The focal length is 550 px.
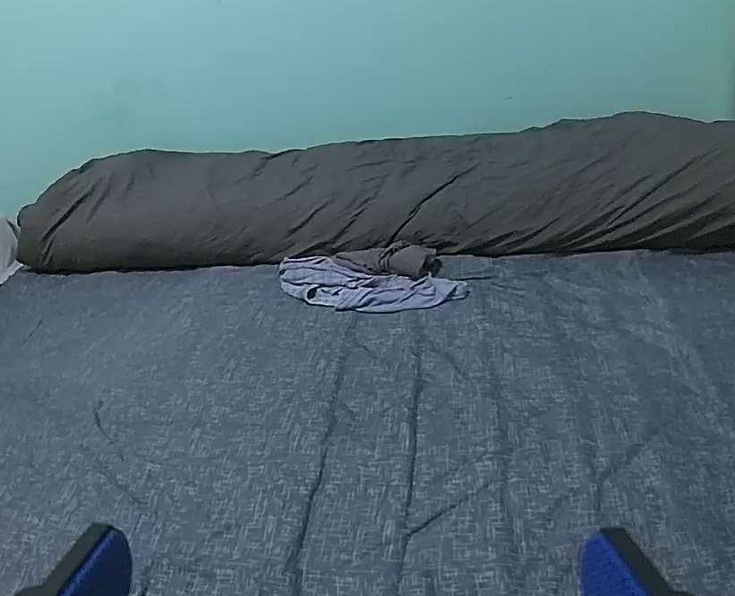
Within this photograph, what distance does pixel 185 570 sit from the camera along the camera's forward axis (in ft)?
1.66

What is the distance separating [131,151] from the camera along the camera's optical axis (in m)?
1.31

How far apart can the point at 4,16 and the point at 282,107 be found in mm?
922

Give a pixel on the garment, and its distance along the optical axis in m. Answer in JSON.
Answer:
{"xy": [368, 289], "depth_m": 0.975}

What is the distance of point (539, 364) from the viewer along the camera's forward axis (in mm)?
753

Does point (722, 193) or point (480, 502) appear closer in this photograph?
point (480, 502)

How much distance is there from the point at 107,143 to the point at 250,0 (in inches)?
22.00

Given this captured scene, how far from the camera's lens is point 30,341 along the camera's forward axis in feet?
3.18

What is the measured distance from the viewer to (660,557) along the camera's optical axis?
45.0 centimetres

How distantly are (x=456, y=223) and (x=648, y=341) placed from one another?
43.2 cm

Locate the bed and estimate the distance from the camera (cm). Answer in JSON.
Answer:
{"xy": [359, 522], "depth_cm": 55.0}

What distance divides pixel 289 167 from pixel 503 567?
3.062 ft

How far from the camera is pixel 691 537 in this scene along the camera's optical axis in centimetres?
46.0

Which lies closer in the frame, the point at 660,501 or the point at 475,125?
the point at 660,501

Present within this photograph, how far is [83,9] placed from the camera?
121.0 centimetres

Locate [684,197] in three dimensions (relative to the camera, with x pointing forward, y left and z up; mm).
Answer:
(930, -602, 211)

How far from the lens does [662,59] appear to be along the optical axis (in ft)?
3.66

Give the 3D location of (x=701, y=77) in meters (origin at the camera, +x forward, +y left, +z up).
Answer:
(1.113, -0.812, 0.574)

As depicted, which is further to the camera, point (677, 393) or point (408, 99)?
point (408, 99)
